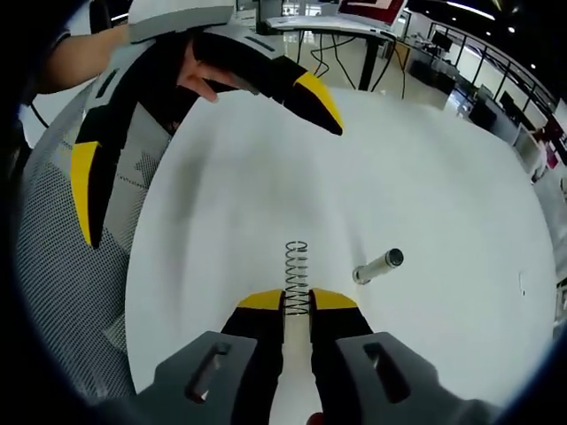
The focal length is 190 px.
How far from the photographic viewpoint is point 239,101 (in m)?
0.288

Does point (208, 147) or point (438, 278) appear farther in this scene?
point (208, 147)

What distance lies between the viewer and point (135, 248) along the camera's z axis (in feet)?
0.488

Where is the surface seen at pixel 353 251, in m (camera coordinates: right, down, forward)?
(0.055, 0.036, 0.153)

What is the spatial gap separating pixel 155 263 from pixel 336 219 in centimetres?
18.0

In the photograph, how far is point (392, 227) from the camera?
0.164 meters

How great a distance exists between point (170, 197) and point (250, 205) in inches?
3.84

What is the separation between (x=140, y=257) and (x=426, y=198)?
0.326 metres

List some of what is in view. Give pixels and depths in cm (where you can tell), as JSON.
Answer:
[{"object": "white table", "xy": [425, 177], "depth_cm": 20.0}, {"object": "spring", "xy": [297, 270]}]

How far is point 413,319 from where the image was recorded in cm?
11.8

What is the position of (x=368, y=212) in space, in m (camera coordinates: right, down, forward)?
(0.076, 0.002, 0.173)

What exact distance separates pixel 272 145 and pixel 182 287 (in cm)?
18.4

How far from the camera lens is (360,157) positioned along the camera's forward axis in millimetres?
212

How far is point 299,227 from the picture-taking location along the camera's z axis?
0.165m

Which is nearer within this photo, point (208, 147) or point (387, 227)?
point (387, 227)

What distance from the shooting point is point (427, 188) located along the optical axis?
0.626 feet

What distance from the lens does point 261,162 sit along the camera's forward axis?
0.205 metres
